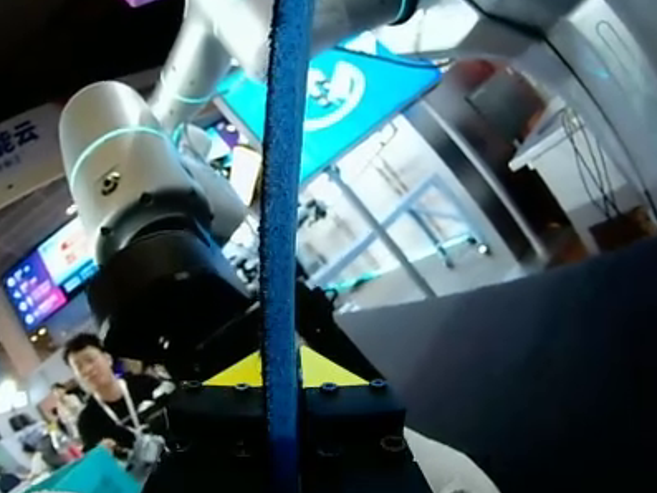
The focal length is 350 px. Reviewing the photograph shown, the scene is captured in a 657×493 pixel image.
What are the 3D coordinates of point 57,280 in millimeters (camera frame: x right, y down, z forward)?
(-5328, 817, 5425)

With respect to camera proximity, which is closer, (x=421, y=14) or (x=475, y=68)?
(x=421, y=14)

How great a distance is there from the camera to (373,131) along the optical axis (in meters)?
1.651

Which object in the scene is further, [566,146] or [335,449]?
[566,146]

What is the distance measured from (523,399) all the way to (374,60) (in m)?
1.800

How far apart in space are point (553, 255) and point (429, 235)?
1665mm

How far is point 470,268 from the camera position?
2.608 meters

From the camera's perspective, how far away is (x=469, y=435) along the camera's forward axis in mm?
231

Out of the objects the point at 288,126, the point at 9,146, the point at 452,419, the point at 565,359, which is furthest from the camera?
the point at 9,146

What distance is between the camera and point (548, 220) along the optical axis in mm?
1877

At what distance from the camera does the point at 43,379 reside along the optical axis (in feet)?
15.991

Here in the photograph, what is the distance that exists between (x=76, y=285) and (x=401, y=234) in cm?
604.3

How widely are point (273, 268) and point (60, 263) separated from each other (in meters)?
7.558

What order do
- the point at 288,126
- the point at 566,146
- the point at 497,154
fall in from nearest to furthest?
the point at 288,126, the point at 566,146, the point at 497,154

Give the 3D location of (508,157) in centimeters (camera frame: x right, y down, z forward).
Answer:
(106.8, -48.6, 181.1)

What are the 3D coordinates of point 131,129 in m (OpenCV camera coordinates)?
(-0.146, -0.086, 0.221)

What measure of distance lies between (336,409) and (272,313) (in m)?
0.029

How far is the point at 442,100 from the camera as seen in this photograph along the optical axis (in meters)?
1.761

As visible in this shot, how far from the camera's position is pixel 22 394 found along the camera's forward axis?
4507 mm

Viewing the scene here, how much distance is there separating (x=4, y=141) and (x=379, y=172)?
610.3cm

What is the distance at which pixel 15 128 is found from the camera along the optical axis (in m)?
3.927

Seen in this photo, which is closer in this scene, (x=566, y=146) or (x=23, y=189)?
(x=566, y=146)

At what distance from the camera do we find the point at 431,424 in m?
0.280
